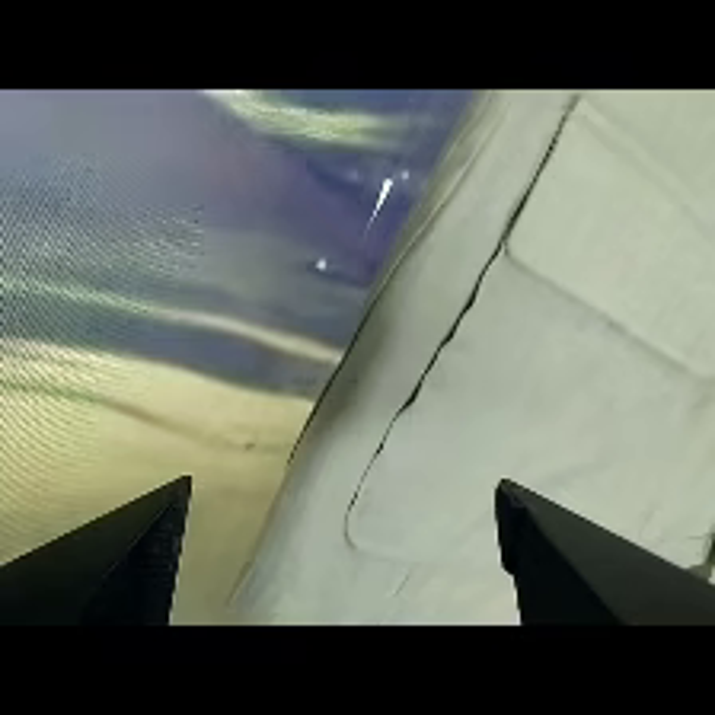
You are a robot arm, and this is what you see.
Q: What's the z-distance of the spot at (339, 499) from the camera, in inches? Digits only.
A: 10.2
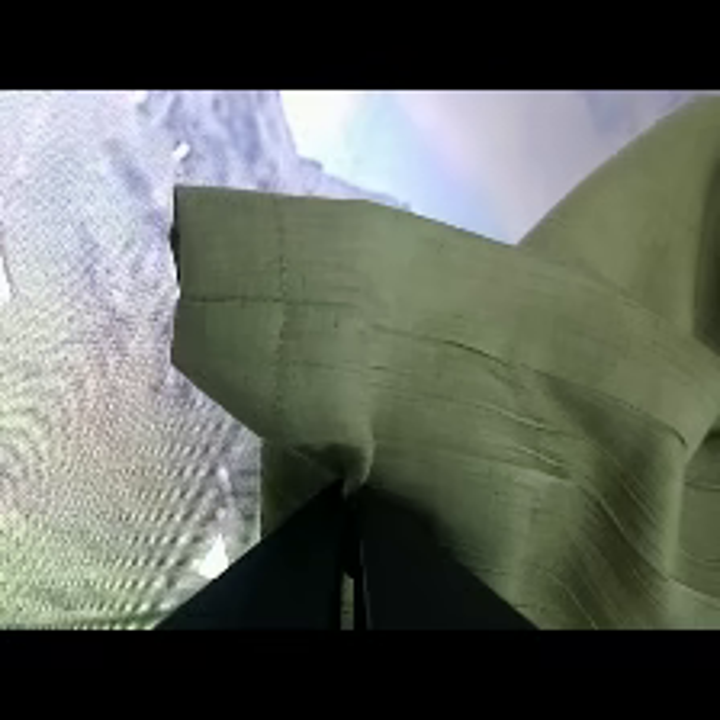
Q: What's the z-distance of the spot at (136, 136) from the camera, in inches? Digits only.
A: 6.0
